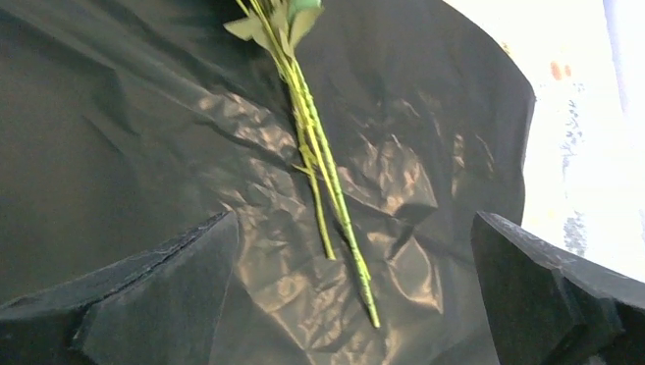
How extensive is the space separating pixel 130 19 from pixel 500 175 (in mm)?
415

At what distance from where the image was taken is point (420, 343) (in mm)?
398

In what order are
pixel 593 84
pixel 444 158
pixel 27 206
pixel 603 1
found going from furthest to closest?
1. pixel 603 1
2. pixel 593 84
3. pixel 444 158
4. pixel 27 206

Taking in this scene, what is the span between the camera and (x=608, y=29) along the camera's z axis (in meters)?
0.792

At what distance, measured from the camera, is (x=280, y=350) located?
0.321 metres

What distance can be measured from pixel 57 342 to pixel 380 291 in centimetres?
33.6

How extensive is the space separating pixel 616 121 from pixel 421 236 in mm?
585

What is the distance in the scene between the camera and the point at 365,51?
40.6 cm

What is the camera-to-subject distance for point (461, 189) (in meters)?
0.457

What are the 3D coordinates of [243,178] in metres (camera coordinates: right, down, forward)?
(-0.058, -0.004, 0.325)

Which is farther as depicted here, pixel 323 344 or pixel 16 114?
pixel 323 344

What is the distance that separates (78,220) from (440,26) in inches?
15.71

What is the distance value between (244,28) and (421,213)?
9.45 inches

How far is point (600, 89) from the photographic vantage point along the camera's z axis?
72.0 centimetres

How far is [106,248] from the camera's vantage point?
0.272m

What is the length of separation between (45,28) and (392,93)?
28.0 centimetres

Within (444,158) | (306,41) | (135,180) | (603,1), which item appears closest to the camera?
(135,180)

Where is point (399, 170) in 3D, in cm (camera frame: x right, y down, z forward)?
(7.6, -1.2, 40.9)

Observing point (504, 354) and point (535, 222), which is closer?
point (504, 354)

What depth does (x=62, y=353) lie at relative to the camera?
0.066 metres

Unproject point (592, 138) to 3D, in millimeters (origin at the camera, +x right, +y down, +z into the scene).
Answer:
(460, -74, 674)

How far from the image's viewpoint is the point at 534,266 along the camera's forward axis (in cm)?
9.2
